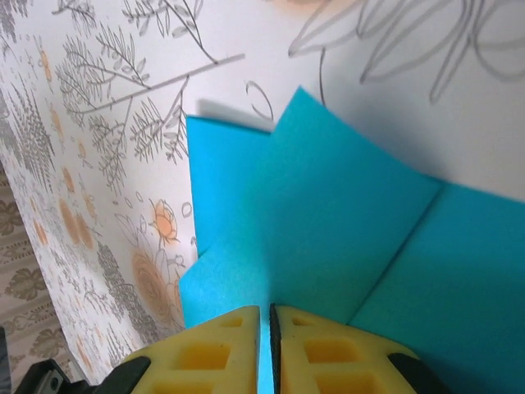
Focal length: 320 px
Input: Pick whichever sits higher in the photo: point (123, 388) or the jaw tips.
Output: The jaw tips.
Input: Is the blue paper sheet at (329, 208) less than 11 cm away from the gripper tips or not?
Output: Yep.
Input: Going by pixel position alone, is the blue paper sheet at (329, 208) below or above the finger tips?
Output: Above.
